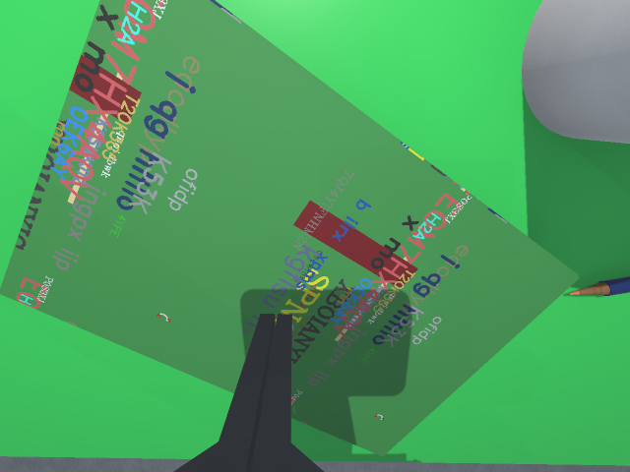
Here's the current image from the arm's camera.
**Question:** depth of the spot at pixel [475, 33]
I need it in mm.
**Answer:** Approximately 124 millimetres.

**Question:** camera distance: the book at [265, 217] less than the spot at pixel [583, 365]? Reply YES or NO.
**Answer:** YES.

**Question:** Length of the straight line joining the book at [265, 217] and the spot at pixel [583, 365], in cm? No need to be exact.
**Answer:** Approximately 23 centimetres.

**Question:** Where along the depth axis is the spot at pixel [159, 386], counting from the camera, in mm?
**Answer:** Approximately 190 millimetres.

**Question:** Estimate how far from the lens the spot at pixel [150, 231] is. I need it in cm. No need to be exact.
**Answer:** Approximately 12 centimetres.

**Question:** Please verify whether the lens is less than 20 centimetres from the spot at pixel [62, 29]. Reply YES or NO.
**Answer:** YES.

